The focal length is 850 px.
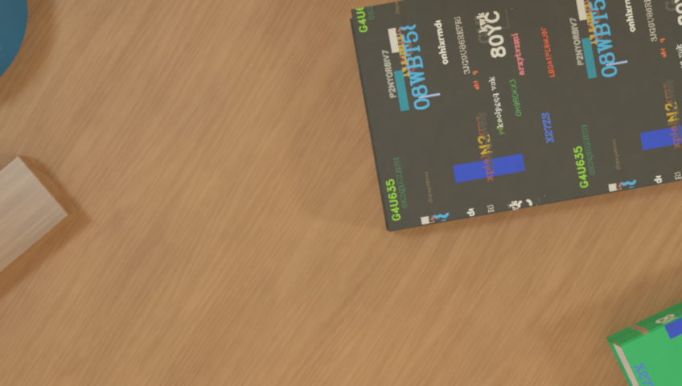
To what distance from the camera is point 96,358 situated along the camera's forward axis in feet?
1.657

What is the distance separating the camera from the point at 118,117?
50.6 centimetres

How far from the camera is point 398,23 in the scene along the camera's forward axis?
482 millimetres

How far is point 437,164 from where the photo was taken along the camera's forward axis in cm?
48.2

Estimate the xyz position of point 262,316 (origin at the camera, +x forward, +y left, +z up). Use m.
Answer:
(0.507, 0.047, -0.074)

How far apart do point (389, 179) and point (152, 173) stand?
5.59 inches

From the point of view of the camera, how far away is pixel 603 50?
1.585ft

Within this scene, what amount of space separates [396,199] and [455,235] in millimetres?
50

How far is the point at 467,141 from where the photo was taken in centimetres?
48.2

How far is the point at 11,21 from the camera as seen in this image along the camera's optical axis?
0.482 meters

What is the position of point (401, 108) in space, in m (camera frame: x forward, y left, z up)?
(0.482, -0.034, 0.048)

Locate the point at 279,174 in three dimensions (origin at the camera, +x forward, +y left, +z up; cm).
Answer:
(50.7, 3.7, 1.1)

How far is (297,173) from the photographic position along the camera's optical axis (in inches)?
19.96

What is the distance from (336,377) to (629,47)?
0.840ft

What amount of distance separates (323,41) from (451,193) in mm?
119

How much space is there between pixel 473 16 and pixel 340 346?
0.682 ft

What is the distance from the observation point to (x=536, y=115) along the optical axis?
1.583 feet

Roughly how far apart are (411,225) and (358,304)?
0.203 feet
